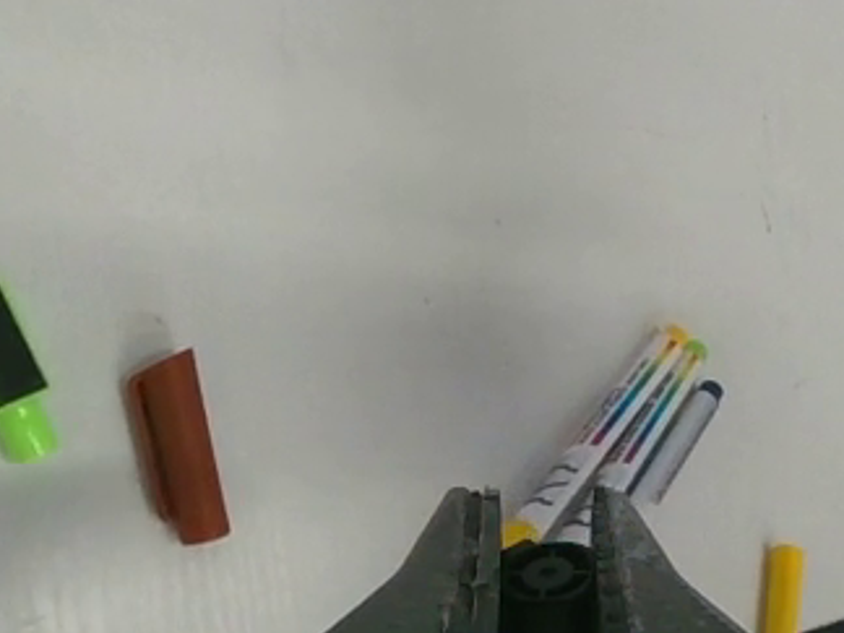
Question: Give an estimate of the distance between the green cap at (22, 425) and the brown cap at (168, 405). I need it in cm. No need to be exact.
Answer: Roughly 3 cm

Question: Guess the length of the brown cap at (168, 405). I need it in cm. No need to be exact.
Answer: Roughly 4 cm

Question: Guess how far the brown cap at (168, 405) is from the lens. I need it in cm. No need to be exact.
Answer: Roughly 22 cm

